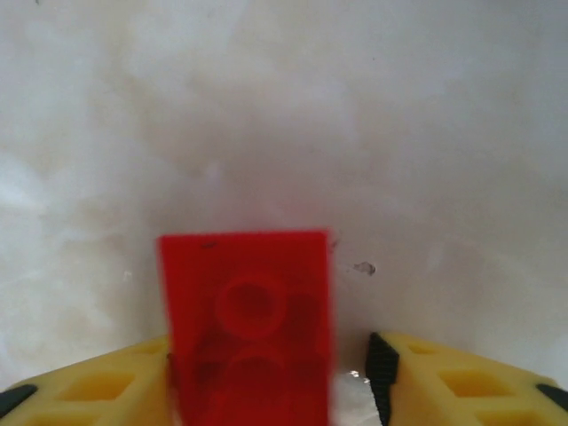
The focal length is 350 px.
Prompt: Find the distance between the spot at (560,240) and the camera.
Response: 8.3 centimetres

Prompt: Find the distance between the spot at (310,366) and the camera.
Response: 7.4 centimetres

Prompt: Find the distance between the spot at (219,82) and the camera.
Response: 8.1 centimetres

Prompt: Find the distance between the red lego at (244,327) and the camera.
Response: 7.2 centimetres

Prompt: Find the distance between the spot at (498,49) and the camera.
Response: 7.6 centimetres

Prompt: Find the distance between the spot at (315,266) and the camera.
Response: 7.2 centimetres

